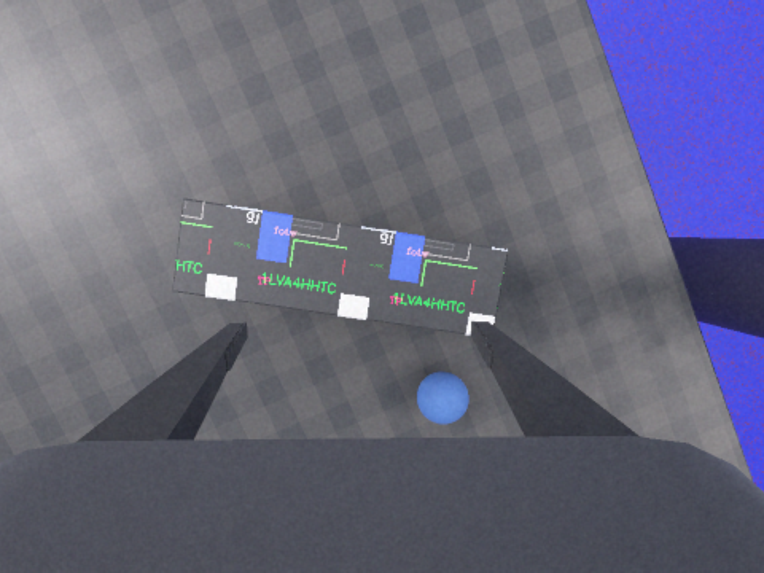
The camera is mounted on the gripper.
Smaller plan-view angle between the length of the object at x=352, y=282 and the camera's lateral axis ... 9°
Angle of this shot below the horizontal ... 82°
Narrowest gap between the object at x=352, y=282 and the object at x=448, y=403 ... 0.029 m
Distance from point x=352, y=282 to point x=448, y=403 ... 0.085 m
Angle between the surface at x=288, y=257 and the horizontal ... 0°
